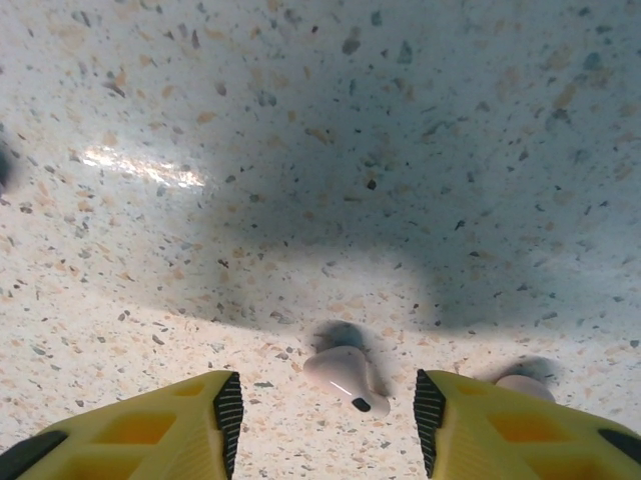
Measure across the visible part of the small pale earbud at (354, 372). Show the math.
True size ≈ 1.2 cm
Opposite edges: (340, 397), (364, 357)
Size in pixels = √((364 − 340)² + (397 − 357)²) = 47 px
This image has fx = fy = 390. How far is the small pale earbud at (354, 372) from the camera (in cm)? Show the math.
Distance = focal length × true size / size in pixels = 390 × 1.2 / 47 = 10.0 cm
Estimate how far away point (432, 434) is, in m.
0.081
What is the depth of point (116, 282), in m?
0.101
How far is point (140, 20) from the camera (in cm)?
6.9
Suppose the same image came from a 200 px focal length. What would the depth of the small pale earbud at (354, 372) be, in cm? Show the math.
Distance = focal length × true size / size in pixels = 200 × 1.2 / 47 = 5.1 cm
